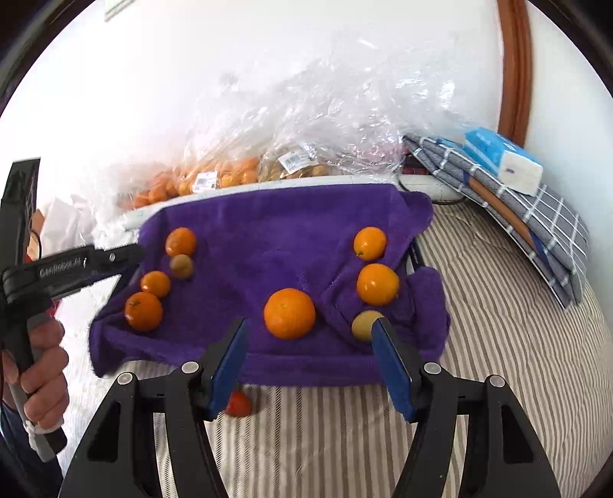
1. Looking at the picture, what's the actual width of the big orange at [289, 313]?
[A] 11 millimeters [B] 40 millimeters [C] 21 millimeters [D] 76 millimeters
[B]
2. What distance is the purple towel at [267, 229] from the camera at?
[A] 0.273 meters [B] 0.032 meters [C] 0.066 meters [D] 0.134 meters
[A]
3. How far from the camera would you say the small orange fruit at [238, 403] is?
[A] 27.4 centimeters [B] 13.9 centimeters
[B]
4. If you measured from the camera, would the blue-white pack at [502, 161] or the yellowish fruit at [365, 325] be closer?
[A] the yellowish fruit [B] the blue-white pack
[A]
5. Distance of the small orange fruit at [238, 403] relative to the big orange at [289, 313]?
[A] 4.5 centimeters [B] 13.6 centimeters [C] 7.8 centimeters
[C]
